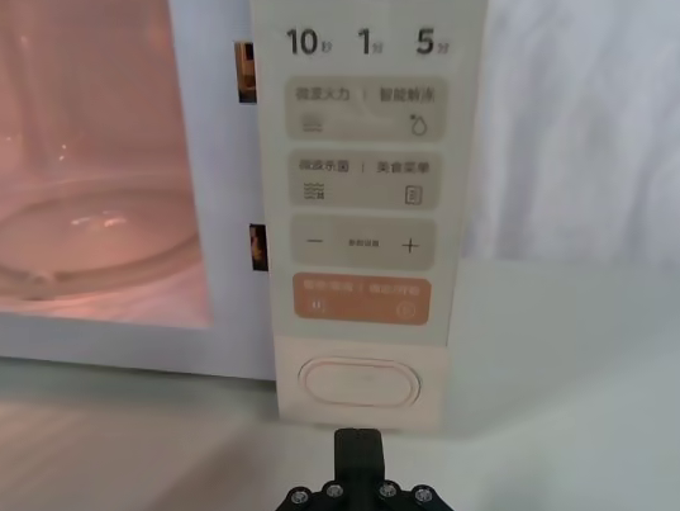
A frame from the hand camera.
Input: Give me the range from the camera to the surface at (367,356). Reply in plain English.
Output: The range from the camera to the surface at (367,356) is 22.9 centimeters.
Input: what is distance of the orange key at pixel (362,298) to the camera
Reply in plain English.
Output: In camera coordinates, the orange key at pixel (362,298) has a depth of 21.5 centimeters.
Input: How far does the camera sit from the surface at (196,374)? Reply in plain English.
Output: The z-distance from the camera to the surface at (196,374) is 30.0 centimeters.
